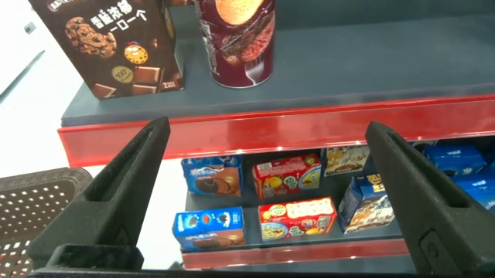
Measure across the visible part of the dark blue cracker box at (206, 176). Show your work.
Physical size ≈ 14.0 cm
Opposite edges: (185, 178), (241, 175)
Apparent size = √((241 − 185)² + (178 − 175)²) = 56 px
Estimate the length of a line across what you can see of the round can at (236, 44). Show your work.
Physical size ≈ 6.3 cm
Opposite edges: (204, 44), (273, 44)
Apparent size = 273 − 204 = 69 px
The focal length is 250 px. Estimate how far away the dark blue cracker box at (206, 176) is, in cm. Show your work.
Distance from the camera = focal length × physical size ÷ apparent size = 250 × 14.0 ÷ 56 = 62.5 cm
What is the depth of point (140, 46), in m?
0.216
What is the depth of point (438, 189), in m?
0.086
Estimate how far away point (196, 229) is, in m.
0.493
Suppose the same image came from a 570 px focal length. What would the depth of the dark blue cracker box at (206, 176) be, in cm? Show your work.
Distance from the camera = focal length × physical size ÷ apparent size = 570 × 14.0 ÷ 56 = 142.5 cm
